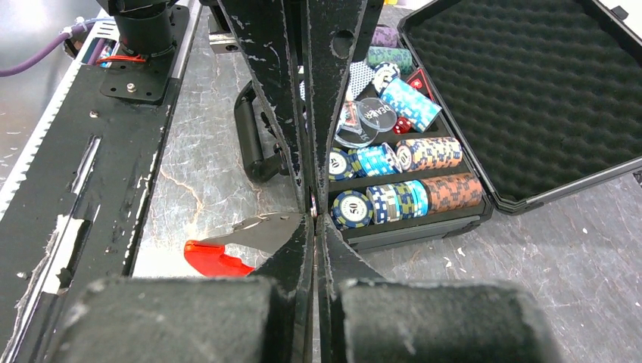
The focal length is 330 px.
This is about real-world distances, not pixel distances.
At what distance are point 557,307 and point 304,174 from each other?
395 millimetres

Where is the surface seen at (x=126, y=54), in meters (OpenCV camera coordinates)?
(-0.247, -0.164, 0.416)

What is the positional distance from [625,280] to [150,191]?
0.583 meters

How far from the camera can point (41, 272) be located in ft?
0.933

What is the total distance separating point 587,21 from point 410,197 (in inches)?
12.76

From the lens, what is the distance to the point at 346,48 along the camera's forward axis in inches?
4.38

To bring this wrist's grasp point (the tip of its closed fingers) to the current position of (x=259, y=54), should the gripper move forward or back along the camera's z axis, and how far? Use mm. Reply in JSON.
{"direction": "back", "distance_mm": 40}

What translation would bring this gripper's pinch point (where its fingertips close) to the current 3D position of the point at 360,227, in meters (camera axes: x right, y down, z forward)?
(0.041, 0.026, 0.166)

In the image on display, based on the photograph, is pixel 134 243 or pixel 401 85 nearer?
pixel 134 243

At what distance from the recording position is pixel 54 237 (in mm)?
301

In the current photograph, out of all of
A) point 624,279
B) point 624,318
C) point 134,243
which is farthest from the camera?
point 624,279

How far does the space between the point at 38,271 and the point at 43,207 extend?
63mm

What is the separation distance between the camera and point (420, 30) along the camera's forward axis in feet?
1.628

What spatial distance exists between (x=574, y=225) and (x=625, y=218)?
0.098 metres

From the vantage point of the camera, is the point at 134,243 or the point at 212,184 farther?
the point at 212,184

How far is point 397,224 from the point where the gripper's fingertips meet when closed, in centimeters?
19.3

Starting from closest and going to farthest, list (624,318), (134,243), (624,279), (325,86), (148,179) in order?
(325,86) < (134,243) < (148,179) < (624,318) < (624,279)

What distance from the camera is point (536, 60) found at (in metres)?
0.413

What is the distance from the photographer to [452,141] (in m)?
0.375

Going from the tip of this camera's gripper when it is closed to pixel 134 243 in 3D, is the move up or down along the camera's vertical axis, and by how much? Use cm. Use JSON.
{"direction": "down", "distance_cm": 4.3}

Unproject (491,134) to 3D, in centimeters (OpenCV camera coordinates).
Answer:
(21.6, -6.1, 40.8)

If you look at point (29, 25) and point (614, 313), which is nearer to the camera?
point (614, 313)

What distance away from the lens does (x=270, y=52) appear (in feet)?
0.357

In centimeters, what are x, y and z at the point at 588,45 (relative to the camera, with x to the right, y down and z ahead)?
(32.2, -16.4, 38.9)

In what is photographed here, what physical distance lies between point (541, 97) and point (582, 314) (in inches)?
10.22

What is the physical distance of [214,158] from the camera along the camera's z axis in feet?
1.250

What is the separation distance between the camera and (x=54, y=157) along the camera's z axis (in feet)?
1.110
